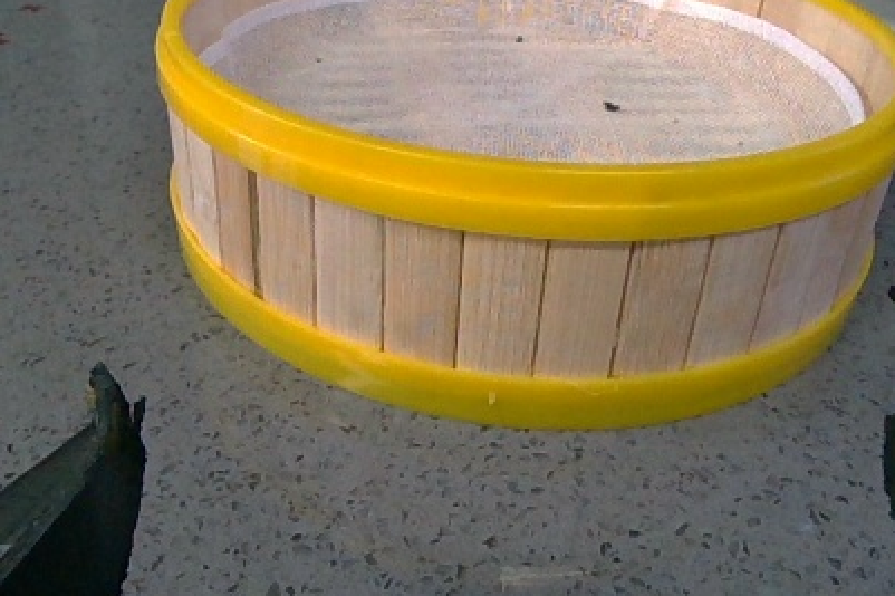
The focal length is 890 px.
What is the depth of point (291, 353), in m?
0.22
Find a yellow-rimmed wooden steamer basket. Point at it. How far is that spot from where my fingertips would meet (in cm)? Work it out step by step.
Where the fingertips would meet: pixel (503, 441), depth ≈ 10.2 cm
Yellow-rimmed wooden steamer basket: pixel (512, 291), depth ≈ 19.0 cm
Forward = object depth − fingertip depth = 19.0 − 10.2 = 8.8 cm
Right of the fingertips ≈ 1.0 cm
Down from the fingertips ≈ -1.3 cm
Distance = √(forward² + right² + down²) = √(8.8² + 1.0² + (-1.3)²) = 9.0 cm
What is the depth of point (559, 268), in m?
0.18
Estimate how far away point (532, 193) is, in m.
0.18
